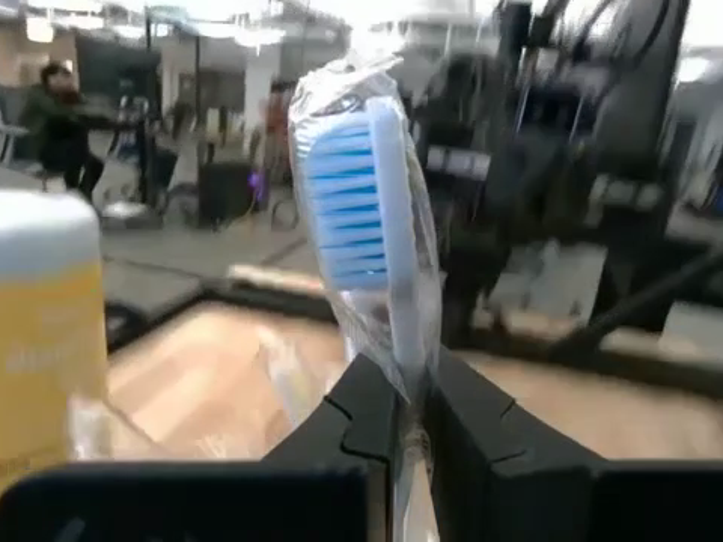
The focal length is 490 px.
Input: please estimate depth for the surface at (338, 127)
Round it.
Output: 9 cm
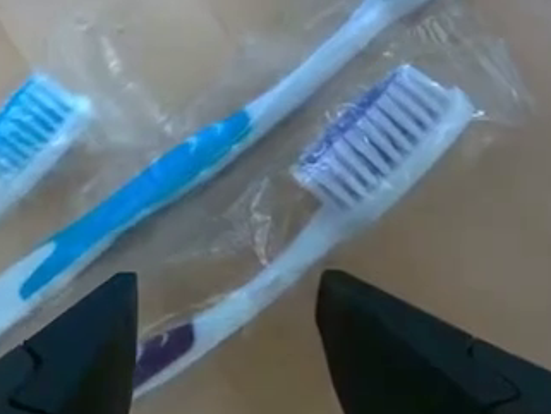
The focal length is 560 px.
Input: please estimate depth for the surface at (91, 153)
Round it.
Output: 12 cm
